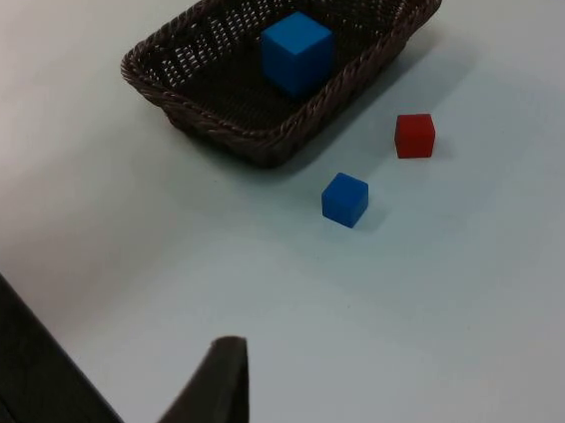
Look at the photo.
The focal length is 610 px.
(1) Width across the red block seen at <413, 137>, please.
Solution: Probably around 1.4 inches.
(2) Determine the distance from the basket seen at <214, 126> to the small blue block seen at <343, 201>.
Solution: Somewhere around 4.8 inches.
